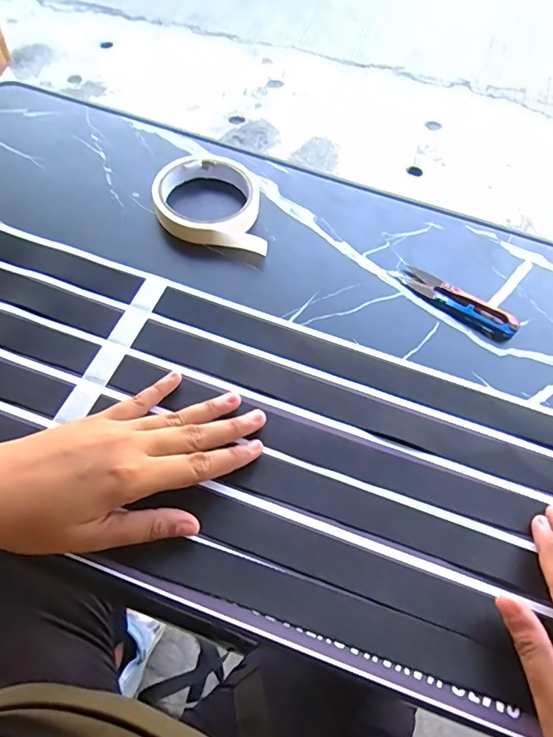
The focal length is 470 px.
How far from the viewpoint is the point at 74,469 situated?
10.25 inches

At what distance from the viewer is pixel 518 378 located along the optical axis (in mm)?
365

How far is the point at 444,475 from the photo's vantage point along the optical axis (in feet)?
1.043

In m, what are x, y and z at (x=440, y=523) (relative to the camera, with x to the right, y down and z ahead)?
(0.105, 0.100, 0.302)

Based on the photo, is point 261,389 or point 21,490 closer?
point 21,490

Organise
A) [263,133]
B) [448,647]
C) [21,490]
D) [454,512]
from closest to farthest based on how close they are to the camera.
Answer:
[21,490] → [448,647] → [454,512] → [263,133]

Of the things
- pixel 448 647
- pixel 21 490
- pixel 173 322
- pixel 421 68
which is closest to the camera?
pixel 21 490

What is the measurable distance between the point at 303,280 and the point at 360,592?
23.9 centimetres

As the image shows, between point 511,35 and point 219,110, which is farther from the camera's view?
point 511,35

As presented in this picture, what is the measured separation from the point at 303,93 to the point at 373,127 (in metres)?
0.308

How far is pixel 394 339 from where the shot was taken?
37.3 centimetres

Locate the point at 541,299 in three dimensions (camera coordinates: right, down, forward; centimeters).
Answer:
(22.7, -6.0, 40.5)

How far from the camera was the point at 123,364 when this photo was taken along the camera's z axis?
0.344 meters

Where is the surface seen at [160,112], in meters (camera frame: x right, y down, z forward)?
(-0.411, -0.910, 1.678)

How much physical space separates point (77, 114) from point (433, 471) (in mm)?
468

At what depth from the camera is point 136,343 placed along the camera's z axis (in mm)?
354

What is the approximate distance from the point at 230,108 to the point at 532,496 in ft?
5.849

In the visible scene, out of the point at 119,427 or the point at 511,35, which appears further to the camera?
the point at 511,35

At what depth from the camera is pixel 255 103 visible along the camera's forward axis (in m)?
1.759

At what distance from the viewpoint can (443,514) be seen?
0.306 m

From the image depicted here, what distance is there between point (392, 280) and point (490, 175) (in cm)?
150.9

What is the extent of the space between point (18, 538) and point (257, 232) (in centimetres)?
29.5

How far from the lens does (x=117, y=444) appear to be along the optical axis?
0.272 m
